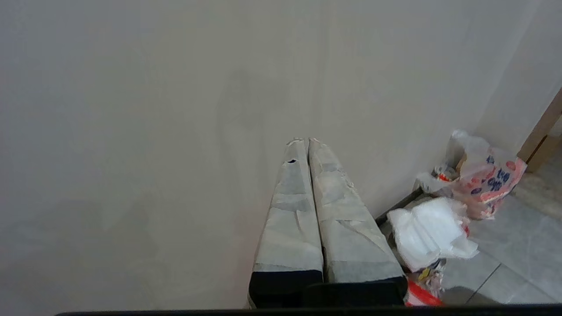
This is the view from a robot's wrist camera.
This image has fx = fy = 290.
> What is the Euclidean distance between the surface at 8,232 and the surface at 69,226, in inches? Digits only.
2.3
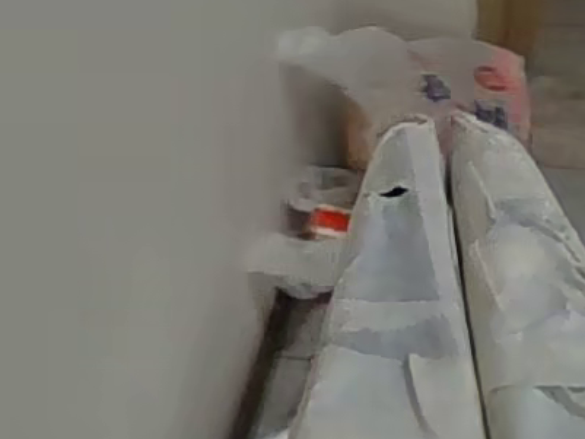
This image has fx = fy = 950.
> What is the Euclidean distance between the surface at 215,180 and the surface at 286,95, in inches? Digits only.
8.8
